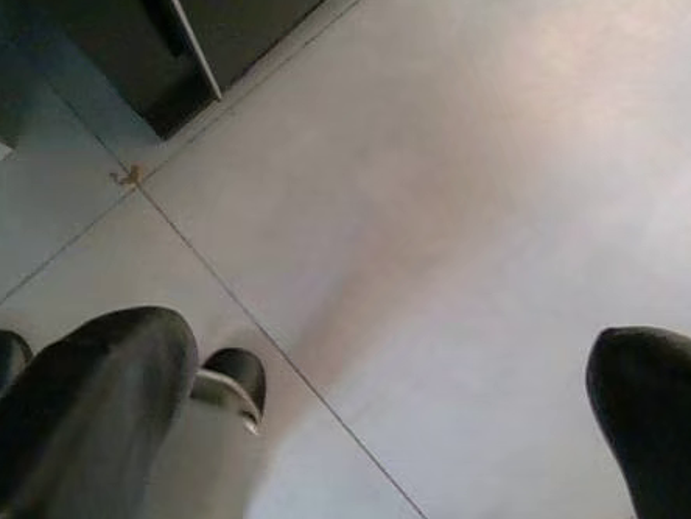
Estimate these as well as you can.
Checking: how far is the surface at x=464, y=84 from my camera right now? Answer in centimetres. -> approximately 62.5 centimetres
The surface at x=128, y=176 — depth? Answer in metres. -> approximately 0.615 metres
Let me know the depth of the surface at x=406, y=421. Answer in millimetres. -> approximately 627 millimetres
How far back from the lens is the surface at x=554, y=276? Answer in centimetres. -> approximately 62.8 centimetres
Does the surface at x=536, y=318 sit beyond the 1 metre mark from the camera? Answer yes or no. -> no
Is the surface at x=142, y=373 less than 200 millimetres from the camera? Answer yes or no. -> yes
